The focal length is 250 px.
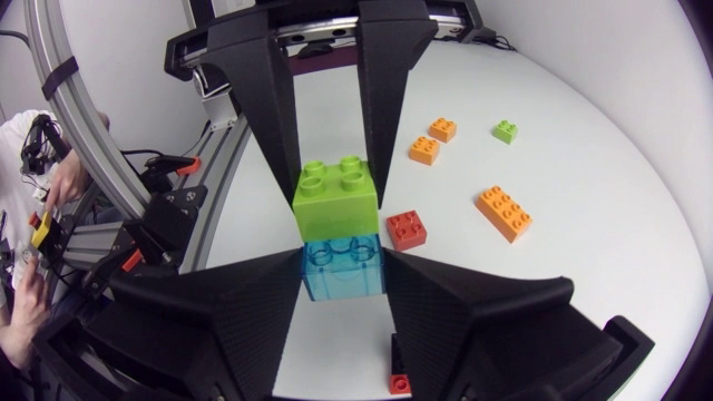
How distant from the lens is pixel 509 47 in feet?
2.403

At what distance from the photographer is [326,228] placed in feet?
0.321

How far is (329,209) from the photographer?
0.308 feet

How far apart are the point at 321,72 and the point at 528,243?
0.624m

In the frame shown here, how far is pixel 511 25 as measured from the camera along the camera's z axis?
0.692m

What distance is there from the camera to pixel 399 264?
78 millimetres

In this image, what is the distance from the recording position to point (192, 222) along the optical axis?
24.6cm

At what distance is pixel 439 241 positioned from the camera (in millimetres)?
244

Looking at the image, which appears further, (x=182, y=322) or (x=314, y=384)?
(x=314, y=384)

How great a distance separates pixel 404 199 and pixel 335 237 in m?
0.203

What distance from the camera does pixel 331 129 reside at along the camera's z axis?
1.369ft

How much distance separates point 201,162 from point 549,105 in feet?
2.303

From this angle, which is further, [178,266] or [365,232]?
[178,266]

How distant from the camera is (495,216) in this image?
0.238 metres

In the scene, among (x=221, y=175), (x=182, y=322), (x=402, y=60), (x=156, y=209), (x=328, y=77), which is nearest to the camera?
(x=182, y=322)

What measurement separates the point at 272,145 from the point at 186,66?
73 millimetres

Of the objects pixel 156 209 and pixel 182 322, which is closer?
pixel 182 322

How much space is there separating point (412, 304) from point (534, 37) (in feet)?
3.319

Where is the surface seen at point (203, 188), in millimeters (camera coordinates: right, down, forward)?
(-180, 2, 282)

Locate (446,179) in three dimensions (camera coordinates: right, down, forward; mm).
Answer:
(125, -10, 302)

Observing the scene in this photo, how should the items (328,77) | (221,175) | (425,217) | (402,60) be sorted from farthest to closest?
(328,77) → (221,175) → (425,217) → (402,60)

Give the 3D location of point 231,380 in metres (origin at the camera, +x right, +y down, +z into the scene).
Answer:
(-0.024, 0.040, 0.037)

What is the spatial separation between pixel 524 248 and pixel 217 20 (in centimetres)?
31.3
